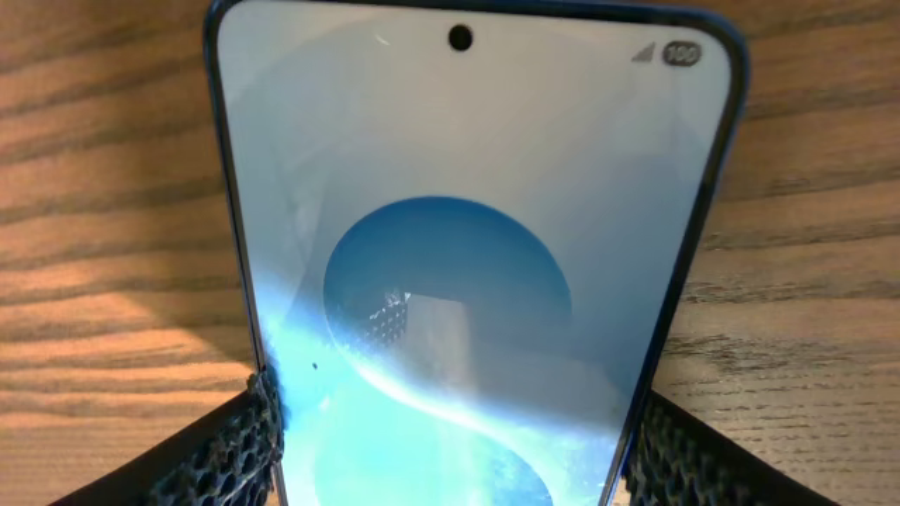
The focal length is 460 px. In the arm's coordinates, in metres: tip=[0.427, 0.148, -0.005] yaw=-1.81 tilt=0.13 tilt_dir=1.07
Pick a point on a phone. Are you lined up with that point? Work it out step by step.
Phone: pixel (473, 142)
Spot straight below the gripper: (449, 415)
Offset right in the image ≈ 0.004 m
Offset up in the image ≈ 0.056 m
Image right, in the arm's axes = (cos(yaw), sin(yaw)) = (cos(-1.81), sin(-1.81)) = (-0.237, -0.972)
Image up, in the arm's axes = (-sin(yaw), cos(yaw)) = (0.972, -0.237)
Move = offset right × image right + offset up × image up = 0.004 × (-0.237, -0.972) + 0.056 × (0.972, -0.237) = (0.053, -0.017) m
Goal = tip + move = (0.427, 0.148) + (0.053, -0.017) = (0.480, 0.131) m
Distance to move = √(0.053² + (-0.017)²) = 0.056 m
Lined up (within 0.02 m)? 0.056 ≥ 0.02, so no
